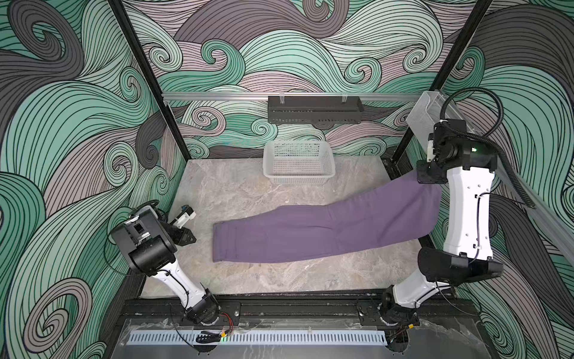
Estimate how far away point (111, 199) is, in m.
0.732
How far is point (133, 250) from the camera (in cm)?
49.1
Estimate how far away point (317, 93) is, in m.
0.963
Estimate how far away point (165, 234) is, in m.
0.518
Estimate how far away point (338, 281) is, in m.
0.822
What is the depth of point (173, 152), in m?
1.130
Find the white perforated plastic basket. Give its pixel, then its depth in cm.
(284, 162), 121.9 cm
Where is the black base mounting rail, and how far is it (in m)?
(137, 314), 0.759 m
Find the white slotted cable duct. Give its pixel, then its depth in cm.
(173, 338), 70.6 cm
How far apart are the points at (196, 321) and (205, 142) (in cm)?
83.7
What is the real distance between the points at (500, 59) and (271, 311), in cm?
111.8
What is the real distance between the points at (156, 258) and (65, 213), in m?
0.302
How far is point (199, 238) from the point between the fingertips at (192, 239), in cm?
2.9
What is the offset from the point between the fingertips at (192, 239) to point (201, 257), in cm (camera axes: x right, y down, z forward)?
4.2, 7.0, -1.8
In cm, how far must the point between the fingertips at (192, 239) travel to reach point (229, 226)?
15.4
